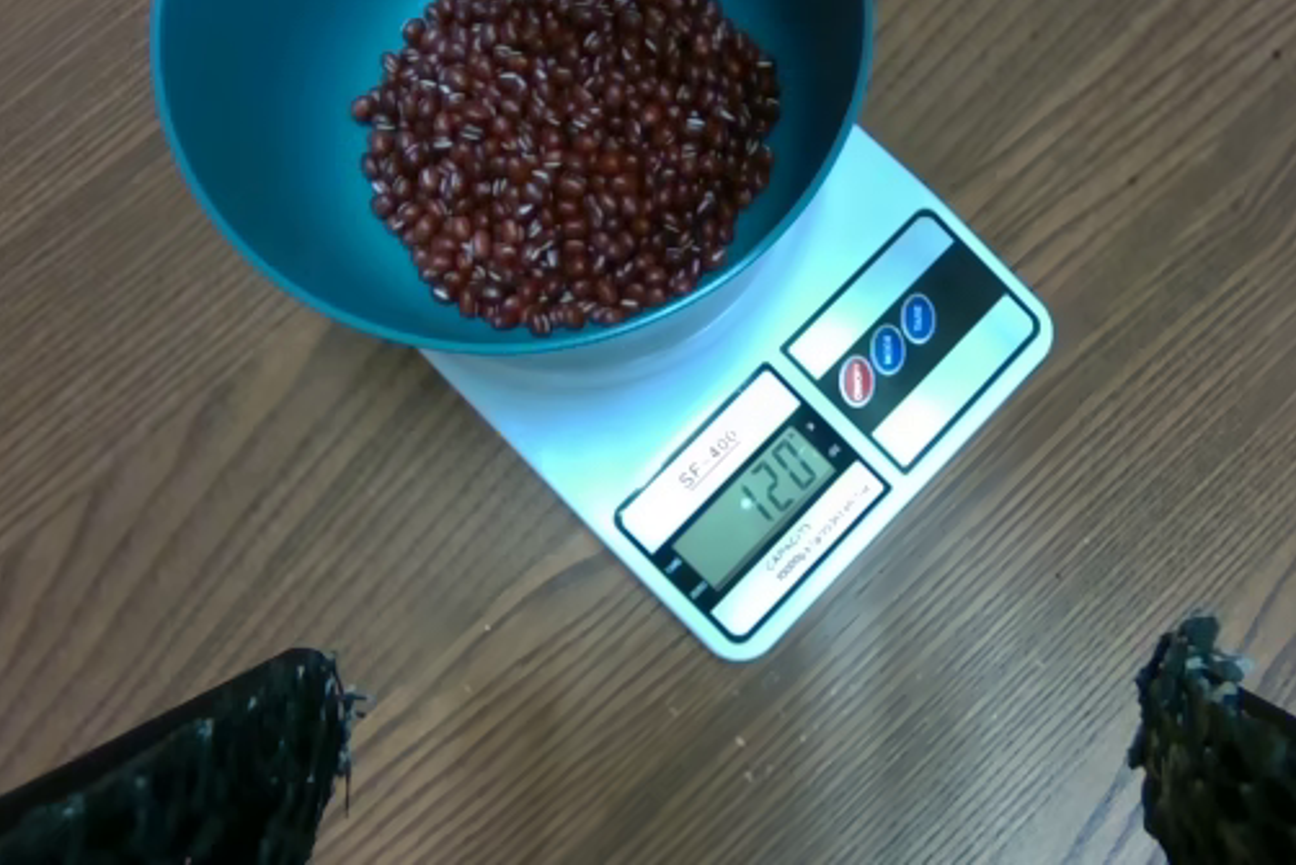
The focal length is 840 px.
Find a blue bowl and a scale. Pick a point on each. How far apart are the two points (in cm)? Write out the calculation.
Blue bowl: pixel (280, 9), depth ≈ 22.5 cm
Scale: pixel (744, 429), depth ≈ 25.9 cm
Difference across the image ≈ 17.1 cm
Depth difference = 25.9 - 22.5 = 3.4 cm
Distance = √(difference across the image² + depth difference²) = √(17.1² + 3.4²) = 17.4 cm
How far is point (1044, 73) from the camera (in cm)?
30.6
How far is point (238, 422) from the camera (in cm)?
27.9
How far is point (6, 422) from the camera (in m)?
0.28
